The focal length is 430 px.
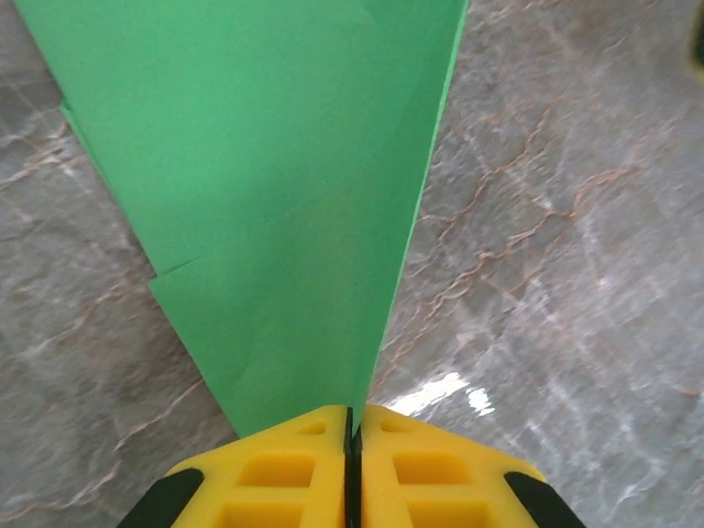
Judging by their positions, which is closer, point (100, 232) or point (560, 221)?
point (100, 232)

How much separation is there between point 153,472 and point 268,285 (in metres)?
0.048

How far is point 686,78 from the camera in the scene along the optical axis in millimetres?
141

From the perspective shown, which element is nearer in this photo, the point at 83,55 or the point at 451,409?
the point at 83,55

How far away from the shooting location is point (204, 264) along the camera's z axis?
0.093m

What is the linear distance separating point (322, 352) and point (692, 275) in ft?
0.422

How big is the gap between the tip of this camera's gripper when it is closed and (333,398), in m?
0.012

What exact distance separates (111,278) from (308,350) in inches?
1.79

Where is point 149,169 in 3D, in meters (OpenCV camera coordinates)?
(-0.041, -0.020, 0.090)

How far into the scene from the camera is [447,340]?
0.115 m

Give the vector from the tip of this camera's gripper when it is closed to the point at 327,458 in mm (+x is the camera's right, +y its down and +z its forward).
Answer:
(-4, -5, -26)

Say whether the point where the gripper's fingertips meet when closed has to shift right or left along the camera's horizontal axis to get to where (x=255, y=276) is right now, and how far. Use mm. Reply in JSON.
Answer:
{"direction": "left", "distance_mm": 22}

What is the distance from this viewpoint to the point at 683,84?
140 millimetres

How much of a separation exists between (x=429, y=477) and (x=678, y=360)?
119 mm

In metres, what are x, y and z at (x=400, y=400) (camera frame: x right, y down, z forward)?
(0.014, 0.035, 0.111)

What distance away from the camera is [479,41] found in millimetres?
117

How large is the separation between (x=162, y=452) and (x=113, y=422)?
0.012 metres

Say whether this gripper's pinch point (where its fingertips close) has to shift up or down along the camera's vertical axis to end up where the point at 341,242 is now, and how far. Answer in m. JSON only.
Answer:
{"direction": "up", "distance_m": 0.040}

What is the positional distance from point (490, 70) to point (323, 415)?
99 mm

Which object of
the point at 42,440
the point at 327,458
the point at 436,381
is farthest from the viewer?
the point at 436,381

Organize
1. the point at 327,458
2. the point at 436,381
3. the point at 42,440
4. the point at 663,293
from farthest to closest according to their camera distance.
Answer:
the point at 663,293 > the point at 436,381 > the point at 42,440 > the point at 327,458

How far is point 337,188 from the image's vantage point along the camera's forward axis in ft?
0.339

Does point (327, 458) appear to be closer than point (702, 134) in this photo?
Yes

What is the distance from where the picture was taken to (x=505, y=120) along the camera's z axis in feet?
0.392

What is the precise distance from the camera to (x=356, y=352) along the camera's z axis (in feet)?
0.349

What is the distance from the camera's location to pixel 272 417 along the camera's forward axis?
100mm

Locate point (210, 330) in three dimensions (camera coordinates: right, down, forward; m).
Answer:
(-0.030, 0.014, 0.095)
